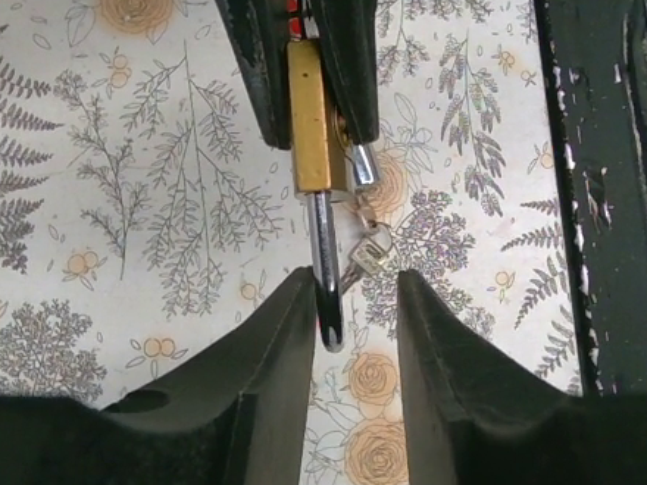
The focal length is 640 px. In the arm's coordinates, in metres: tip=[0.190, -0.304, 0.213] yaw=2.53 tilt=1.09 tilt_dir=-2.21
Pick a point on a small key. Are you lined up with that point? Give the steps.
Small key: at (374, 250)
Spot straight below the gripper: (343, 312)
Offset right in the picture ≈ 0.017 m
Offset up in the picture ≈ 0.034 m
Picture right, in the arm's axes = (cos(yaw), sin(yaw)) = (cos(2.53), sin(2.53)) = (-0.819, 0.574)
Picture up, in the arm's axes = (-sin(yaw), cos(yaw)) = (-0.574, -0.819)
Move = offset right · picture right + offset up · picture up = 0.017 · (-0.819, 0.574) + 0.034 · (-0.574, -0.819) = (-0.033, -0.018) m
Target = tip + move = (0.190, -0.304) + (-0.033, -0.018) = (0.157, -0.322) m
Distance to move = √((-0.033)² + (-0.018)²) = 0.038 m
Lined up (within 0.02 m)? 0.038 ≥ 0.02, so no
